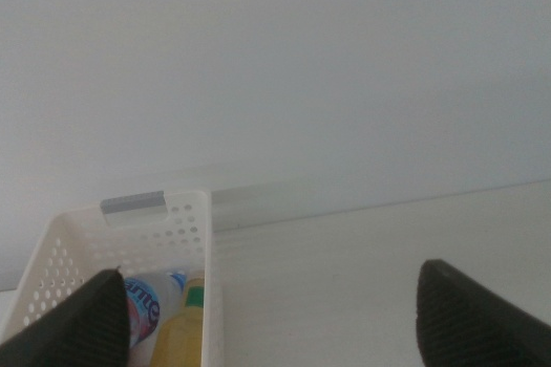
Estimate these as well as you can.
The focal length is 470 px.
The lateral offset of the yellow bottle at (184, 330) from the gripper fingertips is 8 centimeters to the left.
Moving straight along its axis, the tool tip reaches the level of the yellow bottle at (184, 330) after 32 centimeters.
